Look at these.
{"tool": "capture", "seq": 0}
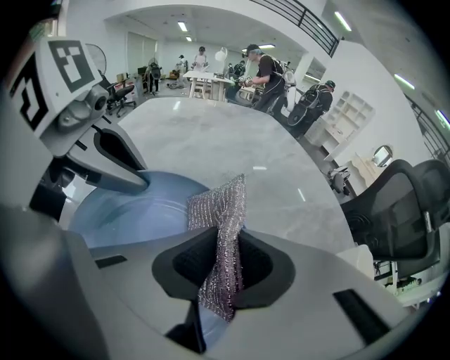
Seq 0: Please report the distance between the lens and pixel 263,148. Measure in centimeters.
approximately 28.9 cm

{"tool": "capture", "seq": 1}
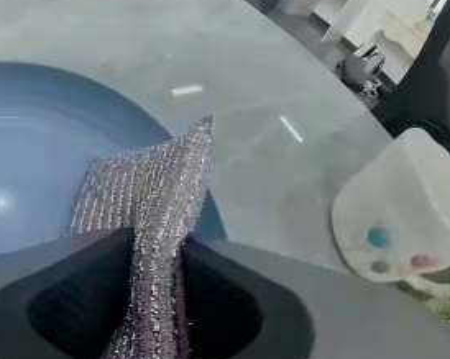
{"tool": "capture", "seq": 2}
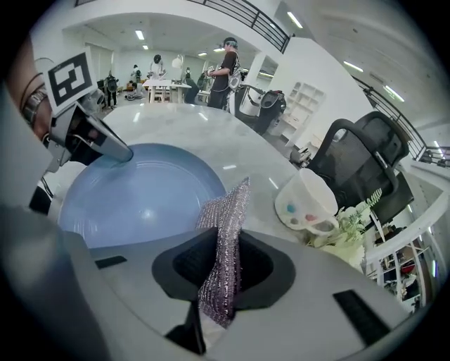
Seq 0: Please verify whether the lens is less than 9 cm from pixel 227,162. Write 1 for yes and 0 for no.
0

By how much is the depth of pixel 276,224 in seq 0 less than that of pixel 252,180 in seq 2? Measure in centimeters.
8.3 cm

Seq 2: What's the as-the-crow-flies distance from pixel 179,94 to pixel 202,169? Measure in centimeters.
approximately 162.0 cm

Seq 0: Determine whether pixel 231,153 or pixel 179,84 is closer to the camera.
pixel 231,153

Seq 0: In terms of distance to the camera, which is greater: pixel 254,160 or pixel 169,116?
pixel 169,116

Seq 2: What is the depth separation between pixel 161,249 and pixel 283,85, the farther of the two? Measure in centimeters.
approximately 245.9 cm

